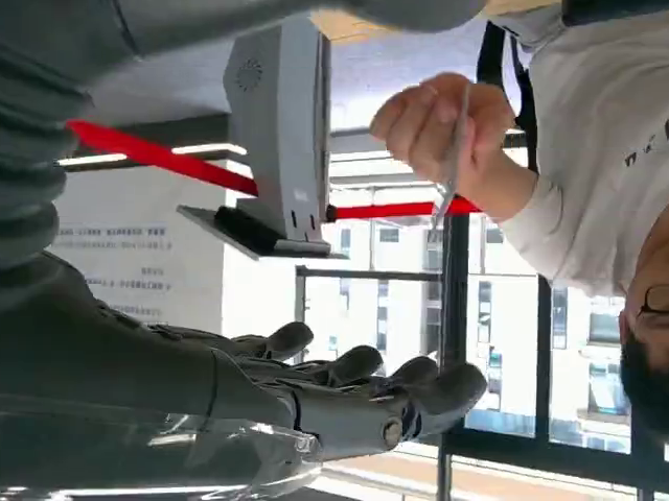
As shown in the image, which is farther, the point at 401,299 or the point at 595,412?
the point at 401,299

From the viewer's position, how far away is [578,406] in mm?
2803

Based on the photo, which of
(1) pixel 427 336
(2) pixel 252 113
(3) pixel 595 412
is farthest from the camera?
(1) pixel 427 336

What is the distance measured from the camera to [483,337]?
3.131 meters

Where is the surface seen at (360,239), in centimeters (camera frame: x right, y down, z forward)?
(20.9, -8.6, 357.3)

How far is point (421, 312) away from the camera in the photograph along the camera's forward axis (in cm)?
333.5

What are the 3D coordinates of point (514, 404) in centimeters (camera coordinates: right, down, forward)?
(123.2, 105.2, 299.5)

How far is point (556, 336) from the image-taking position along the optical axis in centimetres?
289.1

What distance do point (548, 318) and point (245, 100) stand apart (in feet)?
8.108

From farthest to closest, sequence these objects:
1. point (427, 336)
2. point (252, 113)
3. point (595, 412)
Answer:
1. point (427, 336)
2. point (595, 412)
3. point (252, 113)

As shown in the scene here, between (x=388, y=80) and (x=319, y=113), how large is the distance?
3.917ft

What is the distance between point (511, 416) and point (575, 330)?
2.399 ft

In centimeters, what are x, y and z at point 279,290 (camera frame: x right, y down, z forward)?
(-42.2, 31.6, 358.0)

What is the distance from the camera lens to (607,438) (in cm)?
270.5

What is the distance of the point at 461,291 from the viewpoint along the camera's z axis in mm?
3162

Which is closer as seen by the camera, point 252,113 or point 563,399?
point 252,113

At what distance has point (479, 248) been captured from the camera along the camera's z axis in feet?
10.461

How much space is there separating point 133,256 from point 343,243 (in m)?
1.550

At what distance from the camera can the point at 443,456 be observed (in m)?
3.040

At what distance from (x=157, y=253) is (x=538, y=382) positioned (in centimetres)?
278.4

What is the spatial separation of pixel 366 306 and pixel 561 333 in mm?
1408

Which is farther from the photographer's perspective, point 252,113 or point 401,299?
point 401,299

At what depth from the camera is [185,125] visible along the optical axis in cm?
319.0
